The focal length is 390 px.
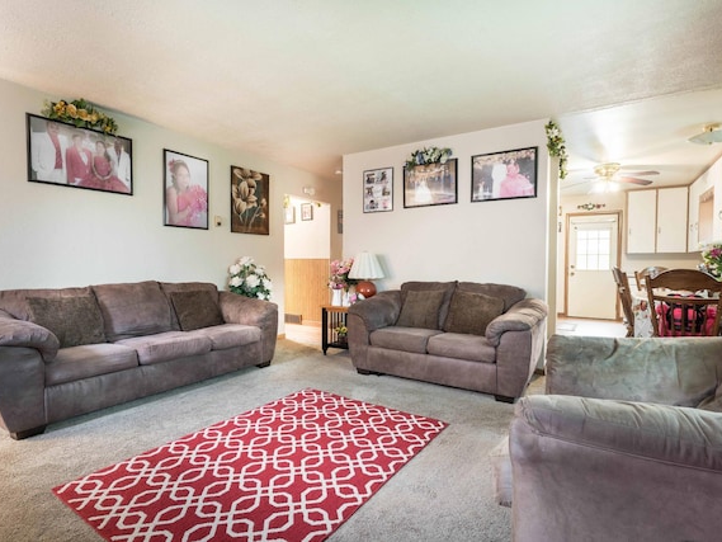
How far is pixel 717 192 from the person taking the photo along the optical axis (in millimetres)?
4898

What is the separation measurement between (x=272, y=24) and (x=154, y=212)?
8.39 ft

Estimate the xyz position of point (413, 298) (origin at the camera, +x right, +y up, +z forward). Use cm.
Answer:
(56, -30, 418)

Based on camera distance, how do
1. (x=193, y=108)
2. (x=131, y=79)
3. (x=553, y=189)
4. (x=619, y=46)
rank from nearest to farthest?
(x=619, y=46) → (x=131, y=79) → (x=193, y=108) → (x=553, y=189)

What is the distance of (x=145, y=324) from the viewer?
3.55 m

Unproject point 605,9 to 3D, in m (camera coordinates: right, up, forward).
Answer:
(1.33, 1.42, 2.12)

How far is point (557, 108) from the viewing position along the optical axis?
352 centimetres

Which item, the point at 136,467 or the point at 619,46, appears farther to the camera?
the point at 619,46

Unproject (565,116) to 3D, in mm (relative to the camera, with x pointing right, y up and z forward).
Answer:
(1952, 1479, 3727)

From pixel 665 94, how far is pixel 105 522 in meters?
4.66

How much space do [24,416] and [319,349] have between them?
9.83ft

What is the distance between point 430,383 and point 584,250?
555cm

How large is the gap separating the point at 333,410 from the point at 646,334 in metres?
3.16

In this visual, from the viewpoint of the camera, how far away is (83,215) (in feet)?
11.5

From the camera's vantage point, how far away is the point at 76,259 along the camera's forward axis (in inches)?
136

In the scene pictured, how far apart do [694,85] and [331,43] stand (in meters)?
2.86

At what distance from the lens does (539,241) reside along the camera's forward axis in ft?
12.8

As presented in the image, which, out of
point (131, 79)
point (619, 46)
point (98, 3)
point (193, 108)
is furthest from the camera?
point (193, 108)

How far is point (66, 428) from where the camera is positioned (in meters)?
2.57

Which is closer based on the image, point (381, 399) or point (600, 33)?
point (600, 33)

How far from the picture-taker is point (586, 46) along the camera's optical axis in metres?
2.49

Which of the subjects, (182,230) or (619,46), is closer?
(619,46)

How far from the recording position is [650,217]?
6.71 meters
